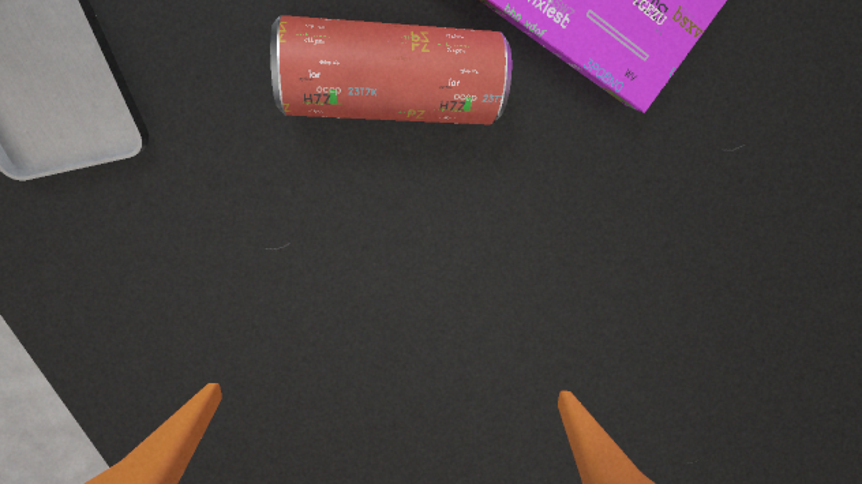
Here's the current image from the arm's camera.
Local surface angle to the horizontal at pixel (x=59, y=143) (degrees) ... 0
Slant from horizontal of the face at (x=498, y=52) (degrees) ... 40
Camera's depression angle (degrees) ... 64
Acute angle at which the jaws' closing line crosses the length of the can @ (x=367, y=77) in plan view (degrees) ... 3
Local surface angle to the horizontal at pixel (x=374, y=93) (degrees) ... 18
